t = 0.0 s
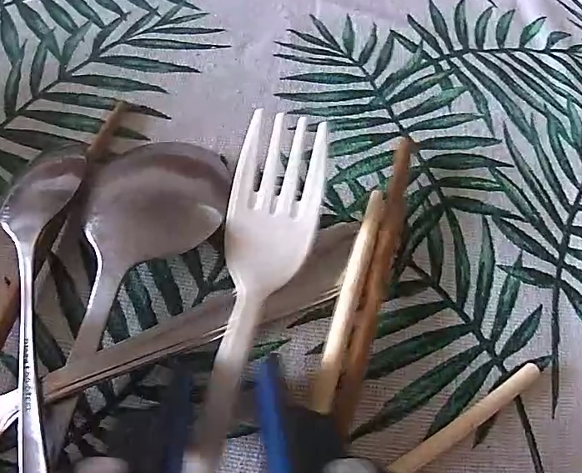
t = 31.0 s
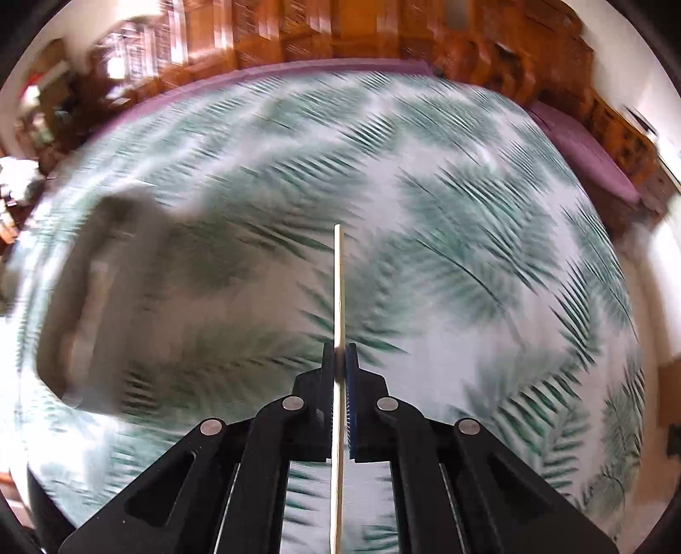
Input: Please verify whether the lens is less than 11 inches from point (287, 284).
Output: yes
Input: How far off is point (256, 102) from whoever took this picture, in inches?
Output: 13.5
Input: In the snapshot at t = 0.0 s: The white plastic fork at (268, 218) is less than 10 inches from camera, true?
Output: yes
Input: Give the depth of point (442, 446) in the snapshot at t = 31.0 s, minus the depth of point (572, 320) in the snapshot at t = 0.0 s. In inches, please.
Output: -3.2
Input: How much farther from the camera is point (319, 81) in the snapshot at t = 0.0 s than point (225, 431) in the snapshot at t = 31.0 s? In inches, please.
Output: 4.5
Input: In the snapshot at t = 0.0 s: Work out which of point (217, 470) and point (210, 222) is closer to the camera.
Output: point (217, 470)
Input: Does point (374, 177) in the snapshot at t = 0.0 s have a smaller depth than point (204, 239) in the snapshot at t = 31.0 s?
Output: yes
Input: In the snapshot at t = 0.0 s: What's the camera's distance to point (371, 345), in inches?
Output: 5.3
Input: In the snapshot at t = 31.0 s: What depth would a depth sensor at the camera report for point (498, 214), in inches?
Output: 8.4
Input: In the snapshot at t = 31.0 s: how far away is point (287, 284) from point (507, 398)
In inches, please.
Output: 7.0
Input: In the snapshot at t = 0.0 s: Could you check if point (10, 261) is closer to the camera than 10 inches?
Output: yes
